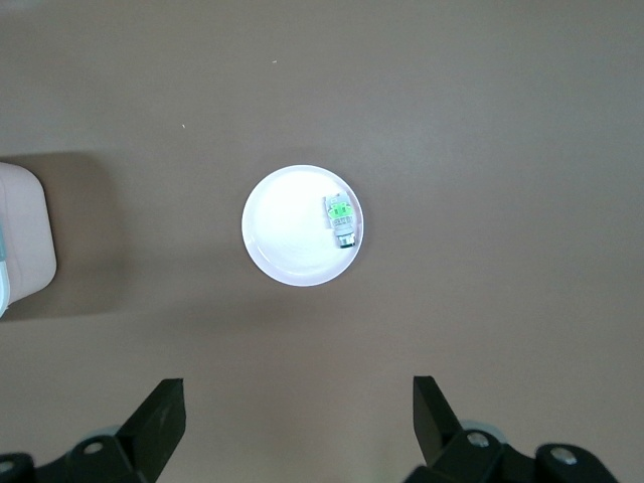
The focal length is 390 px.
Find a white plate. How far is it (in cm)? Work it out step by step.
Location: (283, 247)
Endpoints: (242, 225), (363, 225)
Size in pixels = 363 - 242 = 121 px
True size: about 18.5 cm
Distance from the camera = focal length * true size / size in pixels = 390 * 18.5 / 121 = 59.6 cm
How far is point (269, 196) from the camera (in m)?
0.597
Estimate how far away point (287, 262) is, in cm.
61.1
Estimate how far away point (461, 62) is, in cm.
57.4
